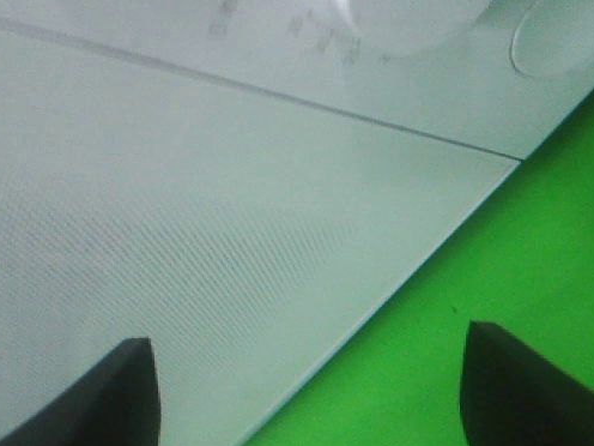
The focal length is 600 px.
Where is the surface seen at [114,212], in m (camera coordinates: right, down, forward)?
(-0.052, -0.003, 0.172)

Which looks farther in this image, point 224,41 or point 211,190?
point 211,190

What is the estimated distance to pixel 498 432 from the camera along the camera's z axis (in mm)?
98

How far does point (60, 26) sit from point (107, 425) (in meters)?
0.08

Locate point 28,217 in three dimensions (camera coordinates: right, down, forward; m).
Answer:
(-0.074, -0.002, 0.166)

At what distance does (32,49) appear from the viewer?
12.8 cm

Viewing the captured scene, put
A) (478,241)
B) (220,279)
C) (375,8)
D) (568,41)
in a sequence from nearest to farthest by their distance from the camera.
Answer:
(375,8) → (568,41) → (220,279) → (478,241)

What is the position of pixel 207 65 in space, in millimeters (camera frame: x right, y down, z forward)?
(-21, -37, 139)

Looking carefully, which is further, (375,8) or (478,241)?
(478,241)

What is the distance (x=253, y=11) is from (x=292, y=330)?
15.9cm

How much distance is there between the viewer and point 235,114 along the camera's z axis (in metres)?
0.15

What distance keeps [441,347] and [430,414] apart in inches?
1.19

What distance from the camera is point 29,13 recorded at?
0.399ft

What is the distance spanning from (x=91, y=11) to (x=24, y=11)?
0.01 metres

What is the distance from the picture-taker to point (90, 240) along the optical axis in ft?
0.59

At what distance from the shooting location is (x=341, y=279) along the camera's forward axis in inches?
9.26

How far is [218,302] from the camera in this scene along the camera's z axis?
0.23 m

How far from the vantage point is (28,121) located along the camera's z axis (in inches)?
5.58

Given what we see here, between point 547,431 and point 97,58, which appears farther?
point 97,58

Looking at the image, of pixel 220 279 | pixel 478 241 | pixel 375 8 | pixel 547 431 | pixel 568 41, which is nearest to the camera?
pixel 547 431

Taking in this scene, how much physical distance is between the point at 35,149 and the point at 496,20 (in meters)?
0.12

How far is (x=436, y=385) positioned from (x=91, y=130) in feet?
0.64

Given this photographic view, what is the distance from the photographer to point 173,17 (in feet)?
0.42
